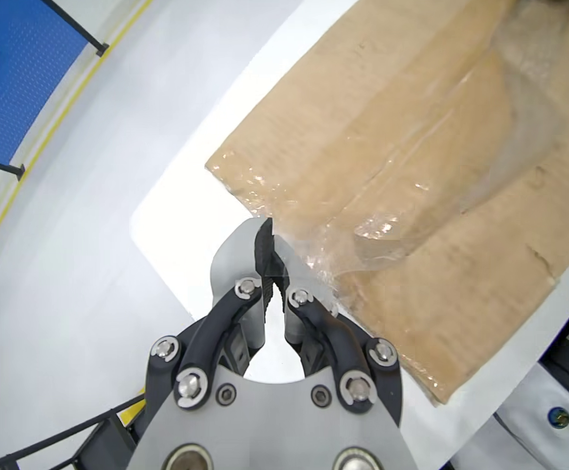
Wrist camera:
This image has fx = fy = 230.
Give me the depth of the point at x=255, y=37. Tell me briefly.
Roughly 136.3 centimeters from the viewpoint.
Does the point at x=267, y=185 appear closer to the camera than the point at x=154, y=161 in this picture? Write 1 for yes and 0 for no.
1
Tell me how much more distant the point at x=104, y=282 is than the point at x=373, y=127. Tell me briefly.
About 114.7 centimeters.
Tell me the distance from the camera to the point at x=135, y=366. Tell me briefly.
113.4 centimeters, roughly.
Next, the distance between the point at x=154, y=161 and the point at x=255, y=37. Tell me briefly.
Looks like 101.3 centimeters.
